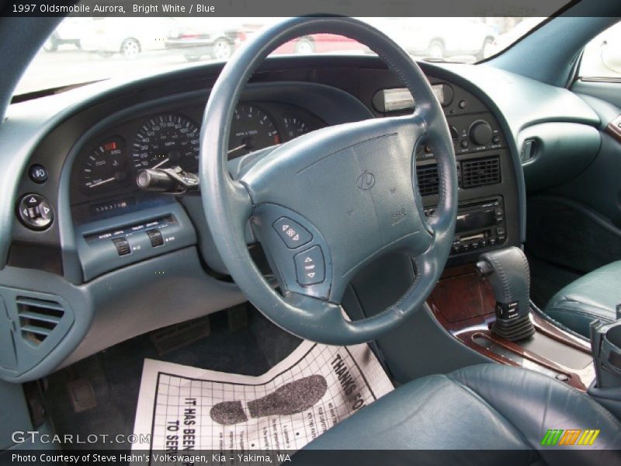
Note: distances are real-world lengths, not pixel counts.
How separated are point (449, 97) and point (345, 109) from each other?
1.10 feet

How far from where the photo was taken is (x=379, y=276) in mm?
1581

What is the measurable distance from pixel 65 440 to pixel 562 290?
148 centimetres

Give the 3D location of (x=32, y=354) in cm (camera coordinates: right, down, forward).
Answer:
(-58, 26, 122)

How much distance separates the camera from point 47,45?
40.9 inches

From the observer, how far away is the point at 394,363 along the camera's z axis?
1.66 meters

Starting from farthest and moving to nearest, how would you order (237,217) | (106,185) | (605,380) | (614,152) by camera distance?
(614,152) > (106,185) > (605,380) > (237,217)

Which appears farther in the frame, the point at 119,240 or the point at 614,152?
the point at 614,152

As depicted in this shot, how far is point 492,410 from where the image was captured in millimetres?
1072

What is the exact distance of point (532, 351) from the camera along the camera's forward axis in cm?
146

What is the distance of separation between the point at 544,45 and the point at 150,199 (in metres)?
1.65

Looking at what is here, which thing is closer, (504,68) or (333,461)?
(333,461)

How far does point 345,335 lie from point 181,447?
2.67ft

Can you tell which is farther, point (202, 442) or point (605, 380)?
point (202, 442)

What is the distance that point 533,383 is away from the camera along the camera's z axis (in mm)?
1085

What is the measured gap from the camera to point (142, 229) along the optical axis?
126 cm

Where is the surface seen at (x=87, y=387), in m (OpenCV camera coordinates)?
(-0.63, 0.44, 1.63)

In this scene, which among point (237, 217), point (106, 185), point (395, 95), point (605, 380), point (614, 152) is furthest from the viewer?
point (614, 152)

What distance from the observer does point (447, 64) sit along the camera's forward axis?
211 centimetres

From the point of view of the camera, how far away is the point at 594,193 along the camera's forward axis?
2.26 metres

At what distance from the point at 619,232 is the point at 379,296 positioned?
1153 millimetres

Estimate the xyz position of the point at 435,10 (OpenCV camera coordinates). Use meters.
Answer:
(0.39, -0.70, 1.81)

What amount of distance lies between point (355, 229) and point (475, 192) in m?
0.80
